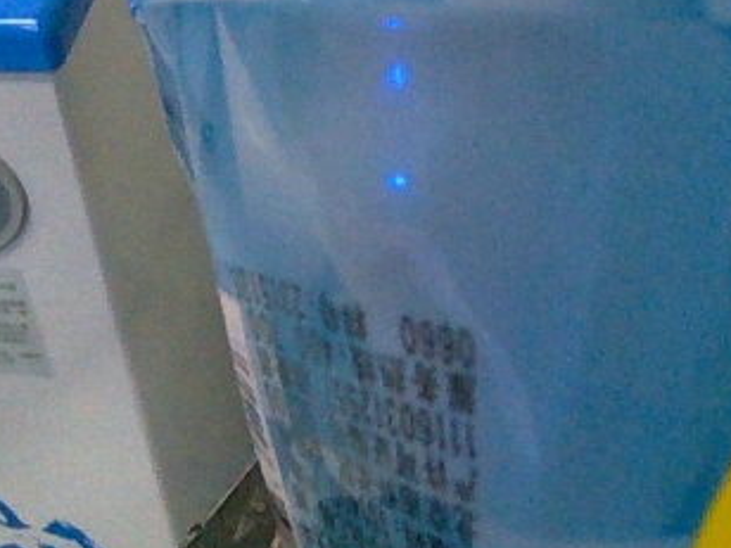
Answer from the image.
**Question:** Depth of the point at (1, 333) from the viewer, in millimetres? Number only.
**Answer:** 476

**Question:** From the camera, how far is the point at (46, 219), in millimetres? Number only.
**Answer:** 431

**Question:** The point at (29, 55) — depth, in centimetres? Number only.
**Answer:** 38.4

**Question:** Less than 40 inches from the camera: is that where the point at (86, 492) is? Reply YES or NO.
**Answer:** YES

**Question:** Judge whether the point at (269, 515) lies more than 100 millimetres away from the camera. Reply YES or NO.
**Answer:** NO

